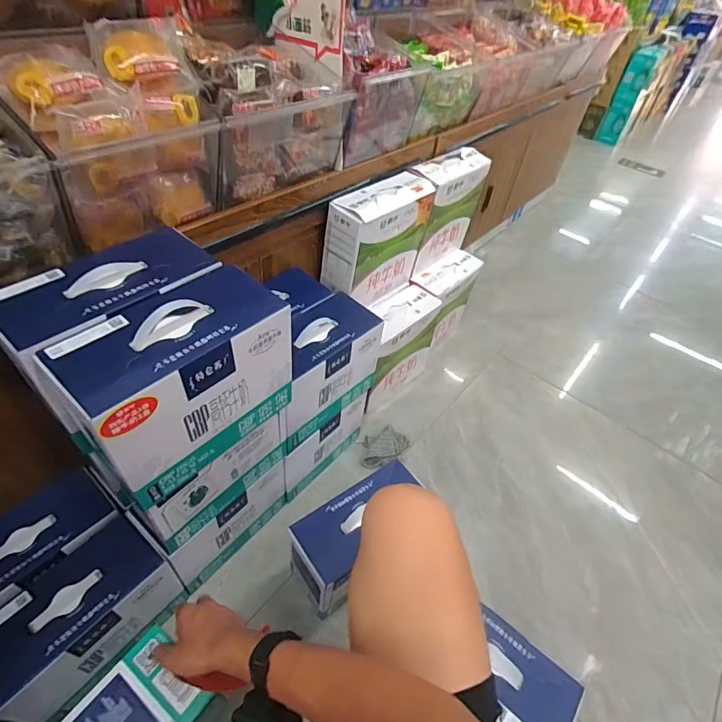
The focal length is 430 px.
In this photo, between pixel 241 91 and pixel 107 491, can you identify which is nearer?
pixel 241 91

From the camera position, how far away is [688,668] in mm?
870

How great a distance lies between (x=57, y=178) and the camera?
0.51 meters

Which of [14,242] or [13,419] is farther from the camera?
[13,419]

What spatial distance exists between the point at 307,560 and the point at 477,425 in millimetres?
643

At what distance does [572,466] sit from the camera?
115.7 cm

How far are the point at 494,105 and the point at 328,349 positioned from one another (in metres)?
0.93

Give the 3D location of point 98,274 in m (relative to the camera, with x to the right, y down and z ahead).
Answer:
(-0.343, -0.113, 0.567)

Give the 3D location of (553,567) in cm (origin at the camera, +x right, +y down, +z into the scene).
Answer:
(42.9, 45.9, 96.6)

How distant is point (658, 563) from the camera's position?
1011 mm

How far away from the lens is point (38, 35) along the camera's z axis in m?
0.60

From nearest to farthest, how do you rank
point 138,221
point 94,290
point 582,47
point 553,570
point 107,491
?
point 94,290 → point 138,221 → point 107,491 → point 553,570 → point 582,47

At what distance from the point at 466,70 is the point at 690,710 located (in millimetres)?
1432

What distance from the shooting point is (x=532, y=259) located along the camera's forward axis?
6.462 feet

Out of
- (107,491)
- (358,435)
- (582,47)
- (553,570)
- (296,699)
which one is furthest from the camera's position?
(582,47)

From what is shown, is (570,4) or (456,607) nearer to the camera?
(456,607)

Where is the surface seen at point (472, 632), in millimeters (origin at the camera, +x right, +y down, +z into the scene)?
(119, 288, 462)

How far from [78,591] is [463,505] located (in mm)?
774

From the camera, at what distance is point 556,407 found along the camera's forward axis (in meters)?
1.30

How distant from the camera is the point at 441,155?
1142 millimetres

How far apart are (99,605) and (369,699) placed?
537mm

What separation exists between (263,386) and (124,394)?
8.21 inches

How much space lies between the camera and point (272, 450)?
0.84 meters
